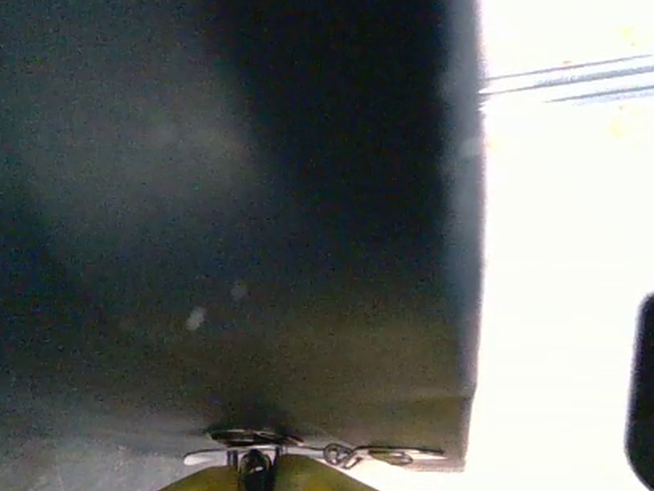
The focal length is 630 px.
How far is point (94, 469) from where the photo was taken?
12.4cm

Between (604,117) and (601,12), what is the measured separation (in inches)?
5.03

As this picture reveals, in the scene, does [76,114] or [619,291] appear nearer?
[76,114]

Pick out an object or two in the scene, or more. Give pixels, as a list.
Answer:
- key (251, 442)

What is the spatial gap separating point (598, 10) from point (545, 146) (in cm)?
15.1

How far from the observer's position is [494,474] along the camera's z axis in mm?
643

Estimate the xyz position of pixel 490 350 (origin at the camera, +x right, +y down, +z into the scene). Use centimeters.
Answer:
(17.1, 11.1, 68.6)

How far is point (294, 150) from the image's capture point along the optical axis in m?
0.054

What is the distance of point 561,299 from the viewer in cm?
69.1

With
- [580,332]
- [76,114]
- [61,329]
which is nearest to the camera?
[76,114]

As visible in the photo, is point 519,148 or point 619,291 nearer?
point 619,291

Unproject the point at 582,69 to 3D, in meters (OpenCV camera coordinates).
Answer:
(0.280, -0.194, 0.737)

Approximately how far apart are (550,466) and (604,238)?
24.5cm

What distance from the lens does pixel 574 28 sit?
684 millimetres

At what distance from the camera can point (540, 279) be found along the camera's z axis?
2.301ft

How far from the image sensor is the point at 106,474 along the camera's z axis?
129 mm

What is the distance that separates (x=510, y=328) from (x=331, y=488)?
64.1 centimetres

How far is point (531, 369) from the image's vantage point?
67.2cm
